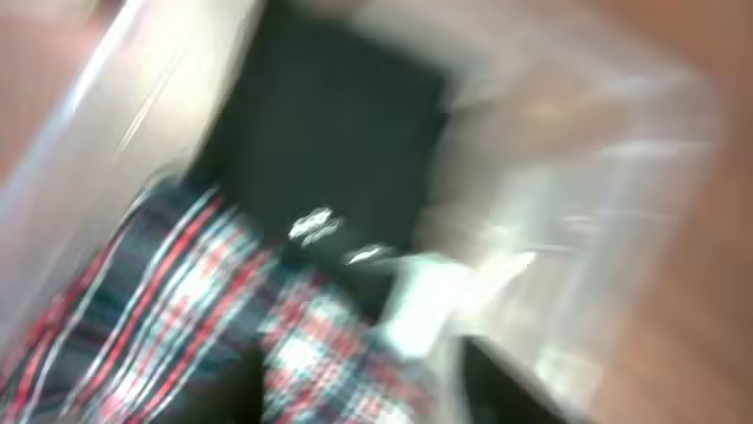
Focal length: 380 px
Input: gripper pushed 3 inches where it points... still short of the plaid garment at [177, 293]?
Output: Yep
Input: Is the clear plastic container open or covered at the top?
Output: Open at the top
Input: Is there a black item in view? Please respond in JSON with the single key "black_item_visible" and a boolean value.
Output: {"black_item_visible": true}
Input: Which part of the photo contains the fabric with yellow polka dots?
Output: The patterned fabric at the lower left does not have yellow polka dots; it has a plaid pattern of red, white and dark colours.
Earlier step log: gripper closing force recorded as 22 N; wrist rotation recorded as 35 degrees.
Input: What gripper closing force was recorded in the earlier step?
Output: 22 N
